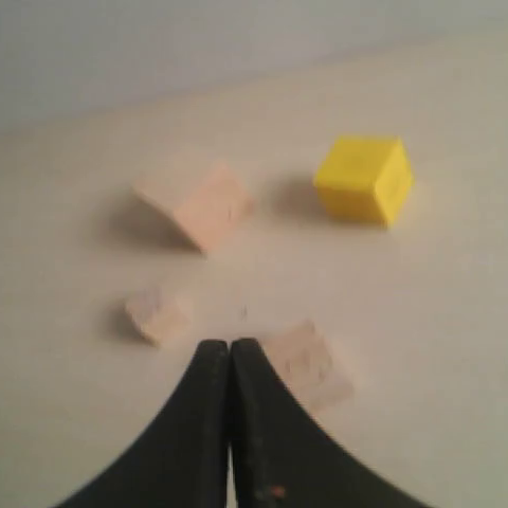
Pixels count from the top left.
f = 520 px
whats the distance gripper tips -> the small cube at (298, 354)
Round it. 28 cm.
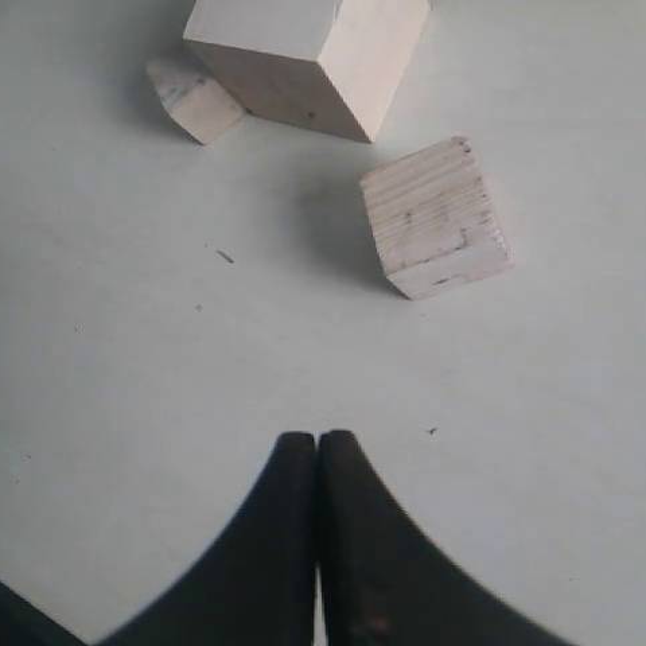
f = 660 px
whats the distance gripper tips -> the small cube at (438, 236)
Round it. 18 cm.
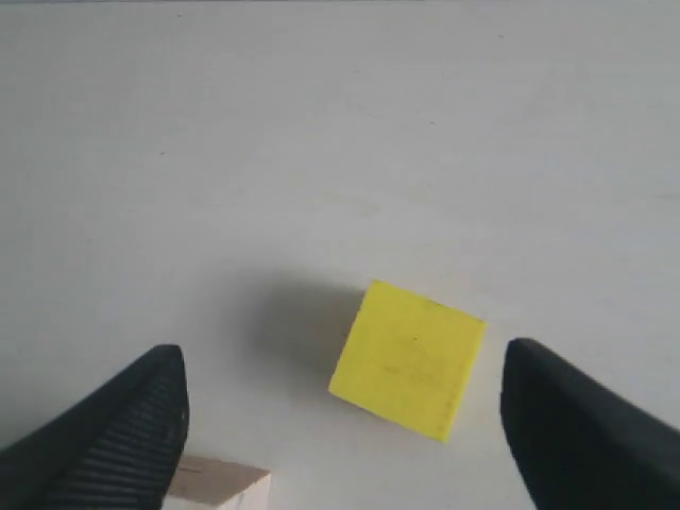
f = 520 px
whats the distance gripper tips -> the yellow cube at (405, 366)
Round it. 14 cm.
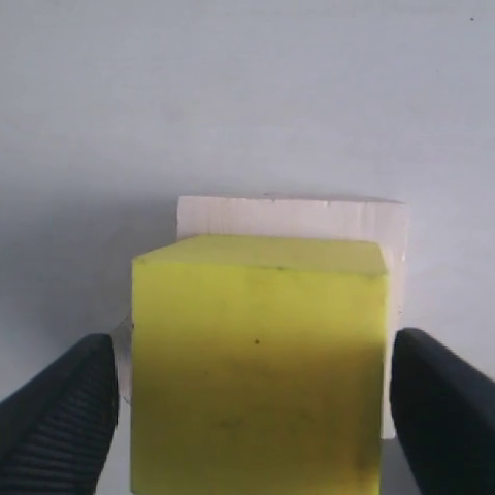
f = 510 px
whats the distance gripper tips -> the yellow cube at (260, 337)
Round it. 1 cm.
